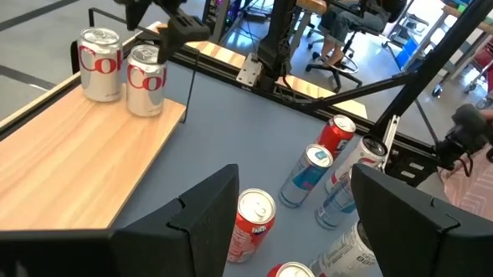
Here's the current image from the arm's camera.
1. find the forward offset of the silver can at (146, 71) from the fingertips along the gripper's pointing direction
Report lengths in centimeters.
Roughly 37.7 cm.
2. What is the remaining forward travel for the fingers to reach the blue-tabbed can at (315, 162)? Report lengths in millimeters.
326 mm from the fingertips.
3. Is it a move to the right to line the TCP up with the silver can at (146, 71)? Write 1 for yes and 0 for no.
0
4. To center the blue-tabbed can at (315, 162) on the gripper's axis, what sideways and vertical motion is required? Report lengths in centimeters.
The gripper should go 6.6 cm to the right and 15.9 cm down.
